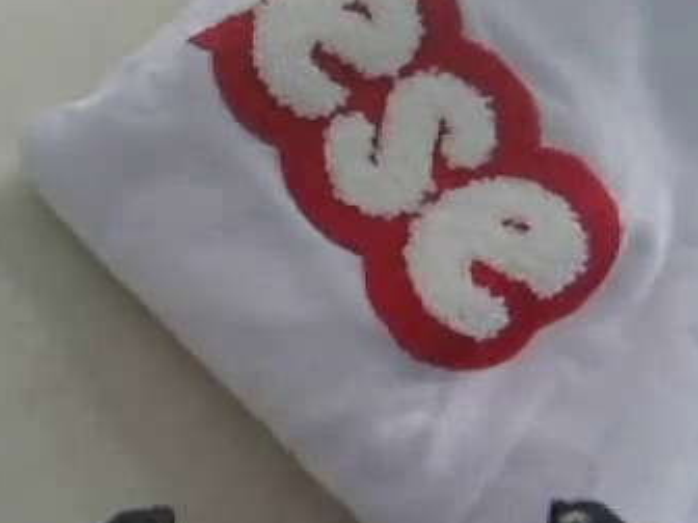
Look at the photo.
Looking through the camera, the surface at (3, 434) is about 288 mm away.
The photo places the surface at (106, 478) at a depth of 289 mm.
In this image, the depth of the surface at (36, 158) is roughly 306 mm.
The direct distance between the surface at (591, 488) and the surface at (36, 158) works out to 185 mm.
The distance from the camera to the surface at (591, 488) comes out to 268 mm.
